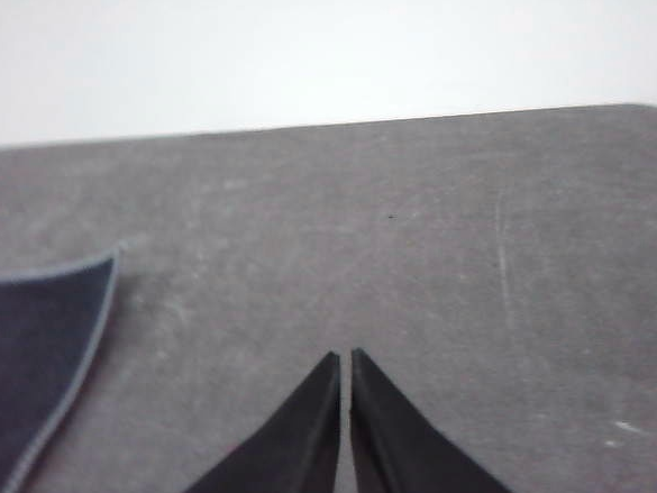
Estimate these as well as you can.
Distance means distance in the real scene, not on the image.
Please give distance of the spot at pixel (182,417) from the spot at pixel (499,408).
Approximately 17.0 cm.

the spot at pixel (118,385) further than 68 cm from cam
no

What's the spatial distance between the spot at pixel (118,385) and the spot at pixel (365,266)?
It comes to 18.7 cm.

Determine whether the spot at pixel (113,71) is positioned farther from the camera than the spot at pixel (63,478).
yes

Judging from the image, how far is the spot at pixel (113,71) from the spot at pixel (63,478)?
I'd say 58.5 cm.

Looking at this photo, what's the depth of the spot at pixel (365,266)?
Roughly 39.1 cm from the viewpoint.

